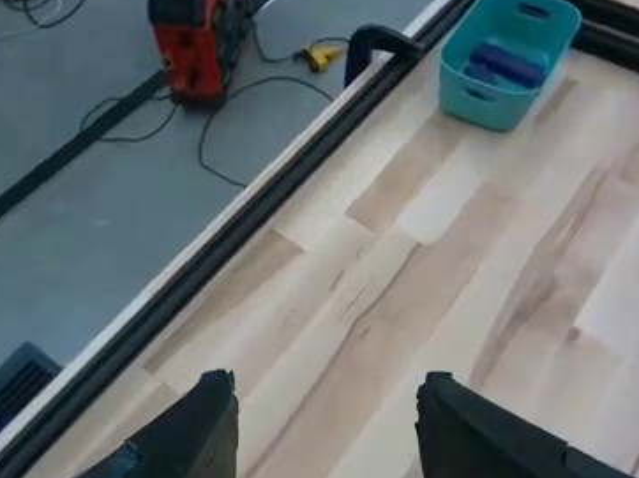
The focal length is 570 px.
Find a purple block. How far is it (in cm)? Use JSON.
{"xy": [509, 64], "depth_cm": 60.8}
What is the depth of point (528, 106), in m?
0.55
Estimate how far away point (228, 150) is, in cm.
171.7
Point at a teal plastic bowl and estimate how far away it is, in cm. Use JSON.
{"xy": [521, 20], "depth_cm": 61.8}
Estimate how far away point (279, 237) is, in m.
0.53
